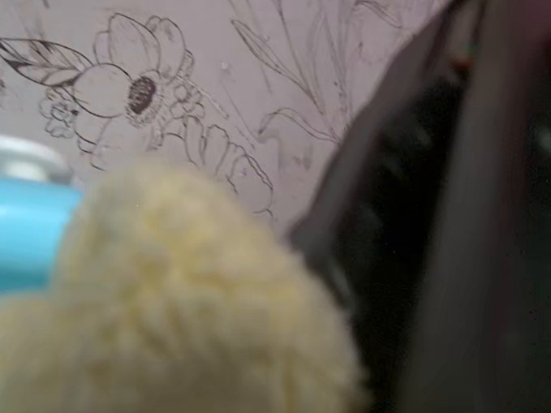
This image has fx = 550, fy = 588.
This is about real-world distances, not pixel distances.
Prompt: Let me check the distance from point (10, 22) to point (261, 4).
Response: 6.8 inches

Prompt: Let me check the distance from point (36, 64) to point (279, 19).
Response: 7.2 inches

Prompt: Let me check the distance from point (216, 40) to point (274, 60).
Response: 2.0 inches

Prompt: Judging by depth only, is point (182, 90) nearer to the viewer than point (279, 19)? (yes/no)
Response: yes

Prompt: Need the camera-distance difference: point (274, 60) minus point (10, 22).
Response: 4.5 inches

Prompt: Depth estimate for point (36, 64), please.
Response: 11.4 inches

Prompt: What is the depth value of point (216, 40)?
Response: 14.5 inches

Prompt: What's the distance from my viewpoint to point (261, 4)?
Response: 15.6 inches

